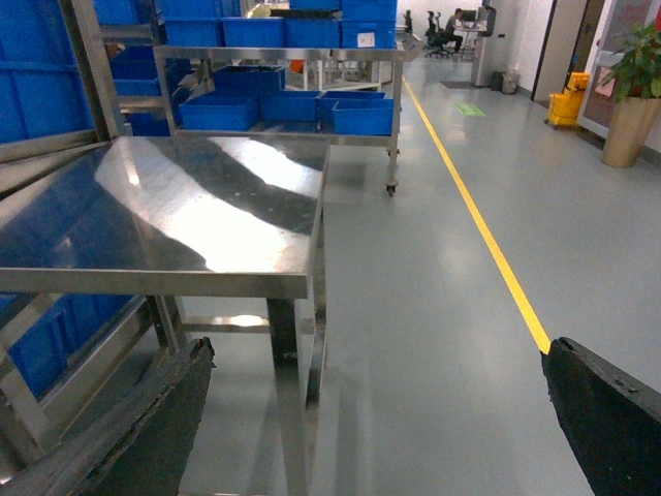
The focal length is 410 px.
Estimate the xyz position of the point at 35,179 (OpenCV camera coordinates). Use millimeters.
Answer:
(-587, -152, 803)

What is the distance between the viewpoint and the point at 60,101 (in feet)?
3.171

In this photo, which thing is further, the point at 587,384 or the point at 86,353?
the point at 86,353

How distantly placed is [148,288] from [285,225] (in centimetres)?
20.9

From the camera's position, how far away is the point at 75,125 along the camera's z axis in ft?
3.342

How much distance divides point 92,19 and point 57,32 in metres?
0.088

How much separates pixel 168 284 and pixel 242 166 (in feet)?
1.341

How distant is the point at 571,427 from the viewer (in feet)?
0.296

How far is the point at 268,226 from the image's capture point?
62.4cm

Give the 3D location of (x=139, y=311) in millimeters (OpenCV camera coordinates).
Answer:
(-622, 171, 1304)

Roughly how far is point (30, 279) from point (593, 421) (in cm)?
63.2

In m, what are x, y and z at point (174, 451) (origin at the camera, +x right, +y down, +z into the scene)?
(-0.032, 0.038, 0.082)

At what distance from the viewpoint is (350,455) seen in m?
1.153

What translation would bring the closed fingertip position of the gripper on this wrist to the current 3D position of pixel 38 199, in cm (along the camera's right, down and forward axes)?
(-53.1, -12.4, 62.1)

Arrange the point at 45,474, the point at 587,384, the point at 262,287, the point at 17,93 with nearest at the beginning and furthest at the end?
the point at 45,474, the point at 587,384, the point at 262,287, the point at 17,93

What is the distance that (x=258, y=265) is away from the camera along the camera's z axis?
0.527 m

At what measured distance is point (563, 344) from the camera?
0.320 ft

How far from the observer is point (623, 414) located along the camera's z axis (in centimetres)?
7.7

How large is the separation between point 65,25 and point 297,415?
97.0cm

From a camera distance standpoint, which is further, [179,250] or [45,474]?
[179,250]

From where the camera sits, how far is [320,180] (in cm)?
79.2

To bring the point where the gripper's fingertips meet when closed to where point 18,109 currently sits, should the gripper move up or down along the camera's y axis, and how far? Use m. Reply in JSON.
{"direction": "up", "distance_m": 0.331}

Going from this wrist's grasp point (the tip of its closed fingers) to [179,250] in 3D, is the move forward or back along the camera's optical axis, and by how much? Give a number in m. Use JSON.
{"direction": "forward", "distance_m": 0.461}

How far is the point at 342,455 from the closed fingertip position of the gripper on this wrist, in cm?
117.8

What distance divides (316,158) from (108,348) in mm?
784

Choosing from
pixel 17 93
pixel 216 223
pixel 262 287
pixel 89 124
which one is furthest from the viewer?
pixel 89 124

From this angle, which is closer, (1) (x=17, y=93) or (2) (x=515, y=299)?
(1) (x=17, y=93)
